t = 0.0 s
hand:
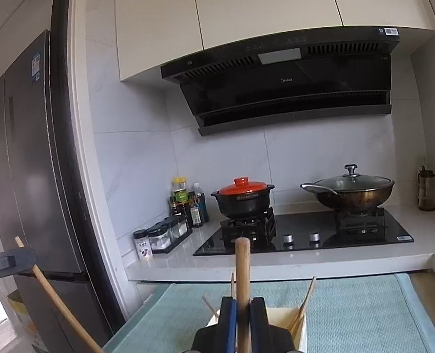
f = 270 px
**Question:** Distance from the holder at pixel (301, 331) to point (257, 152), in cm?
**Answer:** Measured point to point, point (257, 152) and the holder at pixel (301, 331) are 103.0 cm apart.

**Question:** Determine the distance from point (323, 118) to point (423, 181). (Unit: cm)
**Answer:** The segment joining point (323, 118) and point (423, 181) has a length of 54.4 cm.

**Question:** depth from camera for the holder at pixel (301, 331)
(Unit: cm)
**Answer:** Relative to the camera, the holder at pixel (301, 331) sits at a depth of 34.2 cm.

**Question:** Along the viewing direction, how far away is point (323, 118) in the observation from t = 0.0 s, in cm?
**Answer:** The distance from the camera to point (323, 118) in the observation from t = 0.0 s is 118.1 cm.

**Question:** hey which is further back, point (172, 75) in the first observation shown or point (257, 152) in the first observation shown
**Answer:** Between point (257, 152) in the first observation shown and point (172, 75) in the first observation shown, the one that lies farther from the camera is point (257, 152) in the first observation shown.

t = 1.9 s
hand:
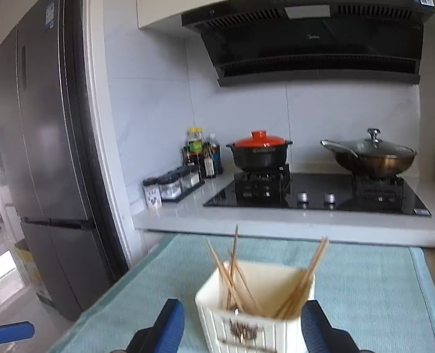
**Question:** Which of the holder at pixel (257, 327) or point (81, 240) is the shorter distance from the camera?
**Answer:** The nearer to the camera, of the holder at pixel (257, 327) and point (81, 240), is the holder at pixel (257, 327).

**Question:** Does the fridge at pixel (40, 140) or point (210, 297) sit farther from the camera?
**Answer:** Given the fridge at pixel (40, 140) and point (210, 297), the farther one from the lens is the fridge at pixel (40, 140).

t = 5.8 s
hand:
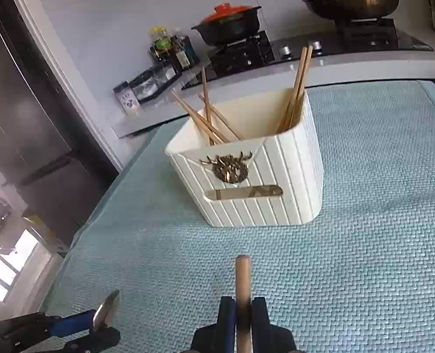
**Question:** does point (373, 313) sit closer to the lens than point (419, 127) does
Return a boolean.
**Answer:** True

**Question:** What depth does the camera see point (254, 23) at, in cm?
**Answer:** Point (254, 23) is at a depth of 82.5 cm.

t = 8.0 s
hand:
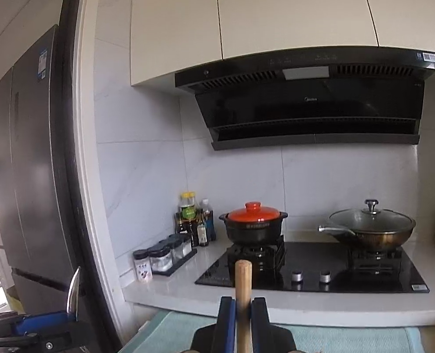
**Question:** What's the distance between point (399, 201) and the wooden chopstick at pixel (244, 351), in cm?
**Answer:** In the real scene, point (399, 201) and the wooden chopstick at pixel (244, 351) are separated by 118.0 cm, point to point.

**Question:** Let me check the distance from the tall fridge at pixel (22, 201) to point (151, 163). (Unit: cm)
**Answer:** A string stretched from the tall fridge at pixel (22, 201) to point (151, 163) would measure 65.1 cm.

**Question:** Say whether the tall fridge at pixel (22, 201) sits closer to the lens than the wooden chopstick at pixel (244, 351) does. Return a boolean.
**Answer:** False

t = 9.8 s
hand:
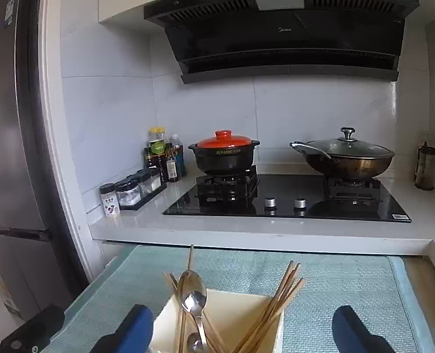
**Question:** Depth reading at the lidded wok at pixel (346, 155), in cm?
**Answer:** Measured from the camera, the lidded wok at pixel (346, 155) is 71.9 cm away.

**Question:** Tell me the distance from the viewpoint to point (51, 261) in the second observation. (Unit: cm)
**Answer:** Point (51, 261) in the second observation sits 128.8 cm from the camera.

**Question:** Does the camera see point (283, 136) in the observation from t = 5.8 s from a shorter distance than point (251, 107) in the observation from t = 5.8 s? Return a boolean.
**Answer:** True

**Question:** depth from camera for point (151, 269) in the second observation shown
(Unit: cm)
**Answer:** Seen from the camera, point (151, 269) in the second observation shown lies at a depth of 69.3 cm.

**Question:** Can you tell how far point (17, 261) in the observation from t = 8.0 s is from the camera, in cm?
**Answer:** From where the picture was taken, point (17, 261) in the observation from t = 8.0 s is about 114.0 cm away.

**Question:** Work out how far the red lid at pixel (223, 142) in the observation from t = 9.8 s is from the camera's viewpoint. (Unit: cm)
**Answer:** The distance from the camera to the red lid at pixel (223, 142) in the observation from t = 9.8 s is 92.4 cm.

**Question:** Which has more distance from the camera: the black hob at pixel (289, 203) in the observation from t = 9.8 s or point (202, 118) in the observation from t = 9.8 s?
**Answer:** Out of point (202, 118) in the observation from t = 9.8 s and the black hob at pixel (289, 203) in the observation from t = 9.8 s, the one further from the camera is point (202, 118) in the observation from t = 9.8 s.

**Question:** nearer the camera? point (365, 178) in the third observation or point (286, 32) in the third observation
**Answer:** Of point (365, 178) in the third observation and point (286, 32) in the third observation, the shallower in depth is point (365, 178) in the third observation.

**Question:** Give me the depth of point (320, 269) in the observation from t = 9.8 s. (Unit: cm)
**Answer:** As far as I can tell, point (320, 269) in the observation from t = 9.8 s is 56.7 cm from the camera.

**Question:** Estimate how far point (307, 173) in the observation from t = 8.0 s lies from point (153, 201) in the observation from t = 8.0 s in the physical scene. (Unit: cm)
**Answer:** A straight line from point (153, 201) in the observation from t = 8.0 s to point (307, 173) in the observation from t = 8.0 s would be 67.7 cm long.

